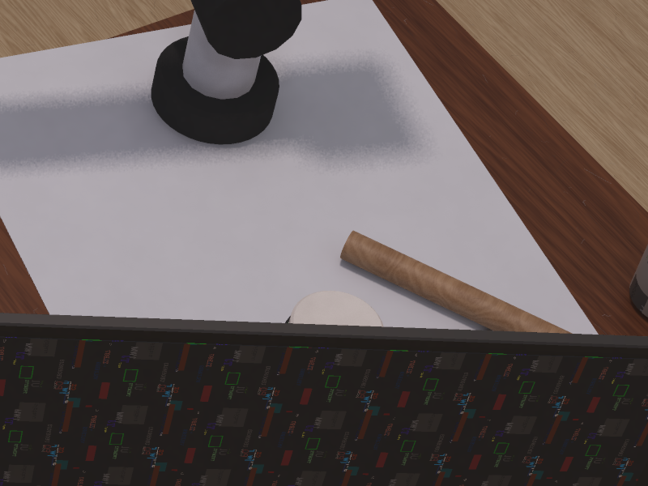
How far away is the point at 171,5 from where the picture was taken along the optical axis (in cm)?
318.8

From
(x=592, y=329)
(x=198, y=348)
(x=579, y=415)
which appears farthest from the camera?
(x=592, y=329)

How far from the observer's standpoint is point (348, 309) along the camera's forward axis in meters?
1.679

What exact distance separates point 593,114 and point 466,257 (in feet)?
4.427

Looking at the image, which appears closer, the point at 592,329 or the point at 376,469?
the point at 376,469

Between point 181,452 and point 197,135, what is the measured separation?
76.1 centimetres

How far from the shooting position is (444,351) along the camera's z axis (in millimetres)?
1149

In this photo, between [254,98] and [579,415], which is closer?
[579,415]

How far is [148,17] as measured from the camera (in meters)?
3.161

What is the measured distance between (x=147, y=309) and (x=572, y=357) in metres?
0.678

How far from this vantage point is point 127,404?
3.770 feet

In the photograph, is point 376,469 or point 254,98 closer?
point 376,469

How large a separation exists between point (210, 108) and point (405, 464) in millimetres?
739

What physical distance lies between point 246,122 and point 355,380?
780 mm

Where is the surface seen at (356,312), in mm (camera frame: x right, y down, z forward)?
(24, 50, 1679)

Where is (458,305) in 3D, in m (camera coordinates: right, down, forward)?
(0.107, 0.050, 1.838)

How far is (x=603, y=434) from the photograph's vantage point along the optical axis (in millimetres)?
1218

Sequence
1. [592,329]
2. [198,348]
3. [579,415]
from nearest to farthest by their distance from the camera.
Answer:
[198,348] → [579,415] → [592,329]

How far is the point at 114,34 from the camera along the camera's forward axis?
3125 mm

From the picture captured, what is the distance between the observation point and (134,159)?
1.898 metres

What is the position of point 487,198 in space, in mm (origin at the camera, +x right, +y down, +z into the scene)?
(137, -38, 1951)

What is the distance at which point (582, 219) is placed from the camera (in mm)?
1958

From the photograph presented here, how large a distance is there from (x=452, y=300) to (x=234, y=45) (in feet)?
0.875
